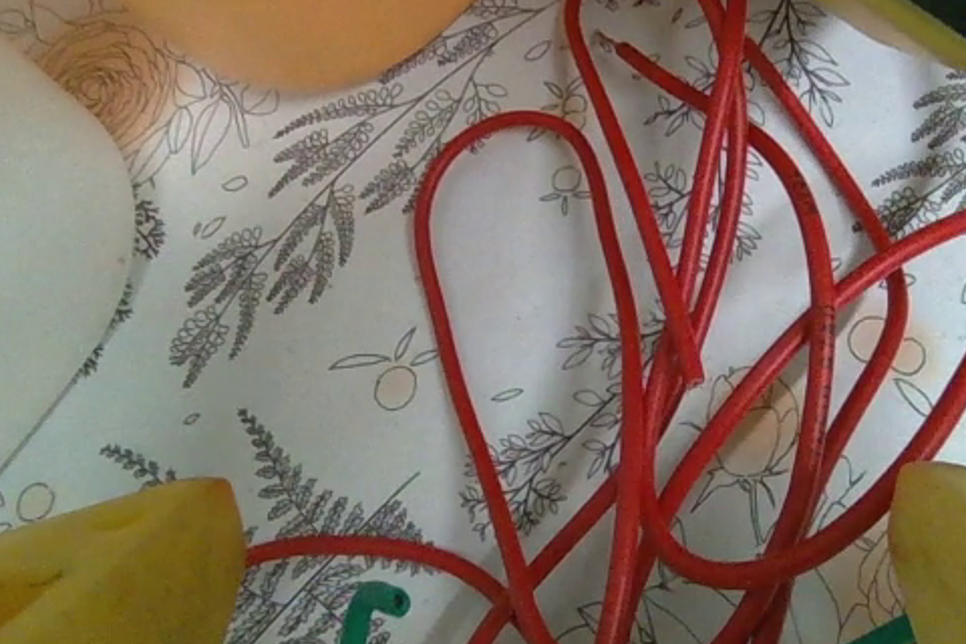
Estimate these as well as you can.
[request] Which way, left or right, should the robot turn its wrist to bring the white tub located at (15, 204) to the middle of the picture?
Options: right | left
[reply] left
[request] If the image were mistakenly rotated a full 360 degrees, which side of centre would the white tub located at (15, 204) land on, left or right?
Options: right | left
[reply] left
